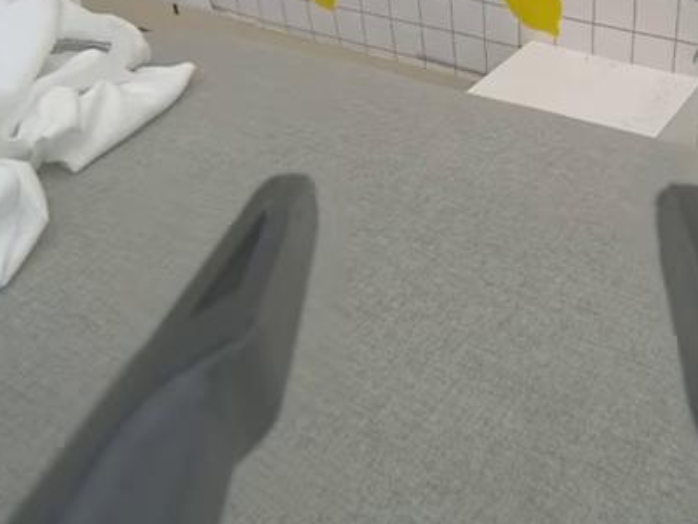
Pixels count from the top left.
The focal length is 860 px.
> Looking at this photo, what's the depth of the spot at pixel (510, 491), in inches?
Its depth is about 10.3 in.
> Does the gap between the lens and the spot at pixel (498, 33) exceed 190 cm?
No.
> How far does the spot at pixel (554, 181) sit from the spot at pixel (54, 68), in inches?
I'd say 10.3 in.
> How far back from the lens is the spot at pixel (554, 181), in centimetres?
38.5 cm, roughly.
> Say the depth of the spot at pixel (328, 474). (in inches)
The camera is 10.9 in from the spot at pixel (328, 474).
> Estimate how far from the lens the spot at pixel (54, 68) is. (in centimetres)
45.4 cm or so.
